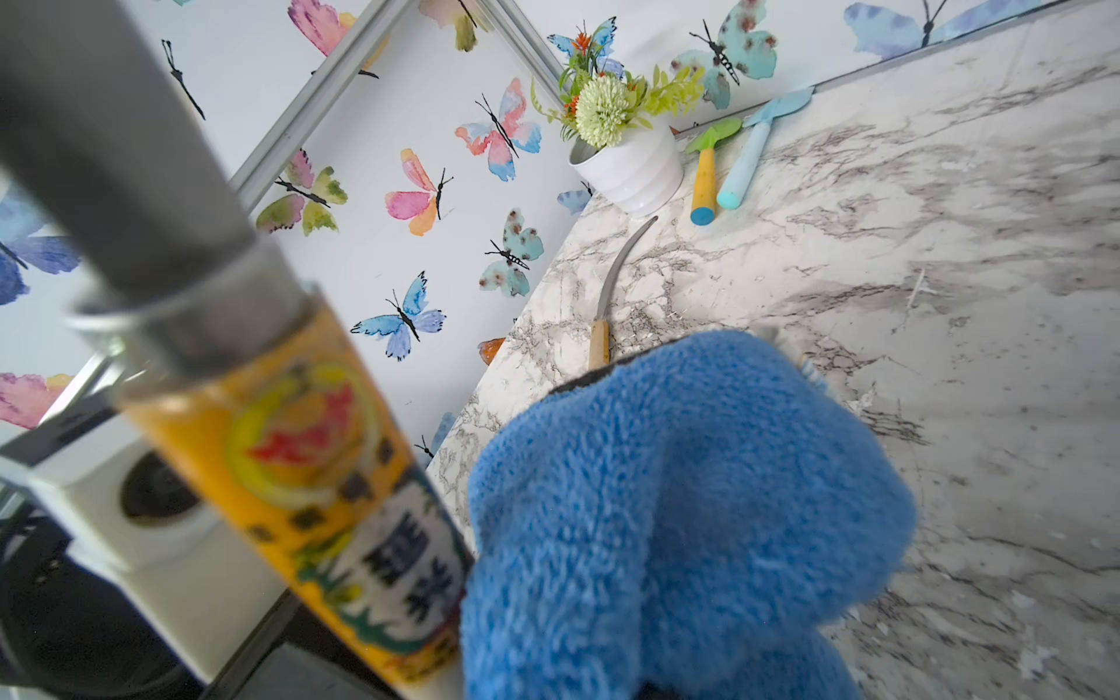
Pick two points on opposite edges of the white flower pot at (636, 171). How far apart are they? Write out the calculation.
Physical size: about 12.0 cm
Edges: (589, 182), (680, 161)
Size in the image = sqrt((680 - 589)^2 + (182 - 161)^2) = 93 px
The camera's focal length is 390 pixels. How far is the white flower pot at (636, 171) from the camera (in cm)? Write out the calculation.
Depth = focal length * physical size / size in the image = 390 * 12.0 / 93 = 50.3 cm
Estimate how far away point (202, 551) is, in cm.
10.5
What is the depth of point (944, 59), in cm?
33.5
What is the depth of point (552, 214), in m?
0.741
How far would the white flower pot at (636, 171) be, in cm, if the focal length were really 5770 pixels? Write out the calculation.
Depth = focal length * physical size / size in the image = 5770 * 12.0 / 93 = 744.5 cm
